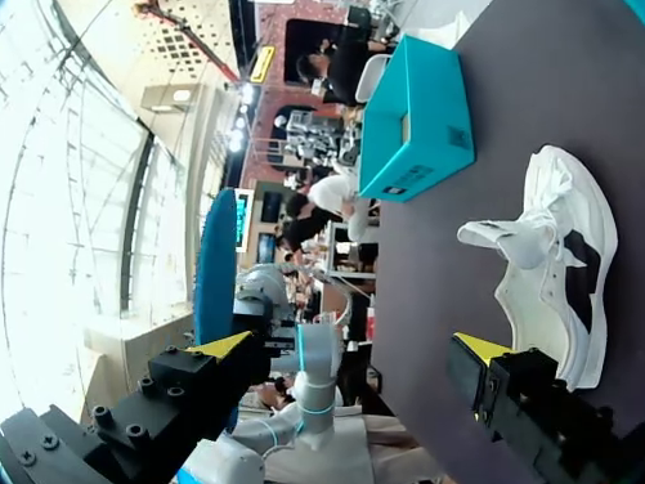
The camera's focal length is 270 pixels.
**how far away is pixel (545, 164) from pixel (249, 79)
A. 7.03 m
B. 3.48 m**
A

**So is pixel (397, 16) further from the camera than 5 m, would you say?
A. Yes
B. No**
B

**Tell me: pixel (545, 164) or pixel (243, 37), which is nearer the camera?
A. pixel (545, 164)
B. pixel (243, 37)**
A

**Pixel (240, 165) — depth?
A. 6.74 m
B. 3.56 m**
A

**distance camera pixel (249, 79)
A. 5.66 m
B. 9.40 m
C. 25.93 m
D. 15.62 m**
A

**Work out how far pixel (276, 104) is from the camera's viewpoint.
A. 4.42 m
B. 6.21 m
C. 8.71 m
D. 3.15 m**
B

